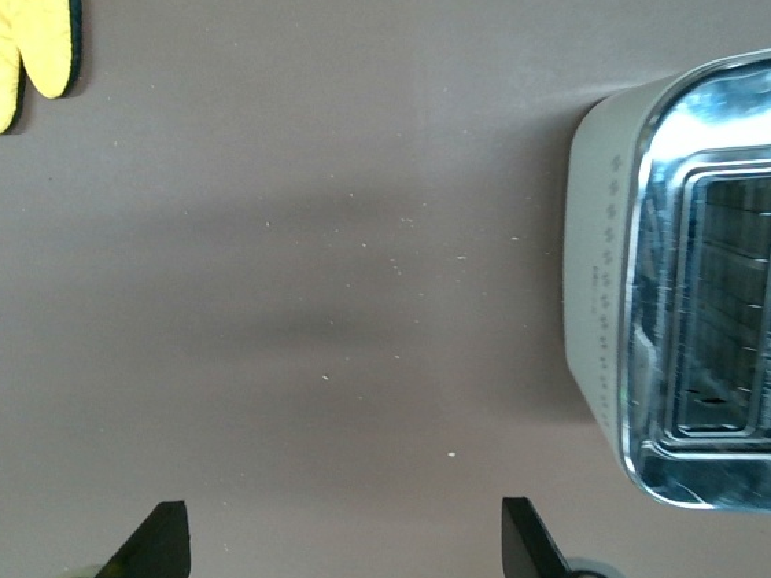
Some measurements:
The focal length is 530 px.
Query: Could you tell me how far to the left or right the toaster seen at (694, 272) is from the fingers? Give it in inches. A rough figure will do. Use signs: + is left.
Result: -7
Query: How far ahead along the tool axis is the toaster seen at (694, 272) from the TCP? Give it in inches. A rough figure will do.
Result: 4
Query: In the gripper's own coordinates, how far up or down is the toaster seen at (694, 272) from its approach axis? Give it in inches. A rough figure will do. Use signs: + is up.
Result: +3
